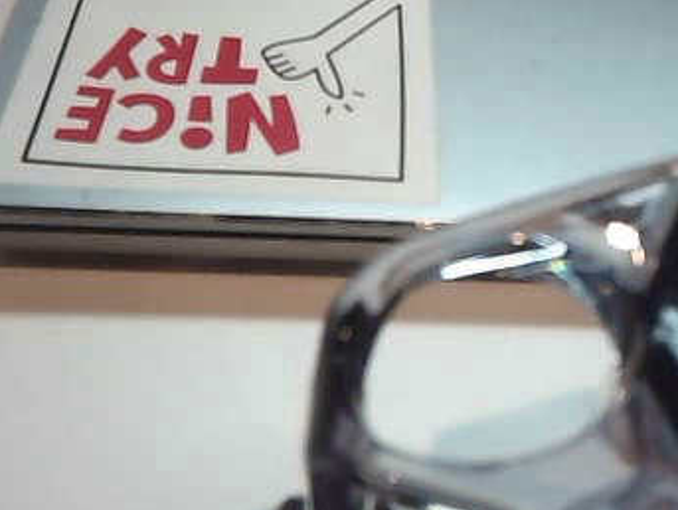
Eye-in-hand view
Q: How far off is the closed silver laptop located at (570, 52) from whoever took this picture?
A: I'd say 0.212 metres.
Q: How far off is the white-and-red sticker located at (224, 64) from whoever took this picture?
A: I'd say 0.203 metres.
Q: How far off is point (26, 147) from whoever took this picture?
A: I'd say 0.186 metres.
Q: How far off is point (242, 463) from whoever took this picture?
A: I'd say 0.170 metres.
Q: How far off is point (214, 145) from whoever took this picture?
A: I'd say 0.189 metres.
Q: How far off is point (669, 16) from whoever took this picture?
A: I'd say 0.223 metres.
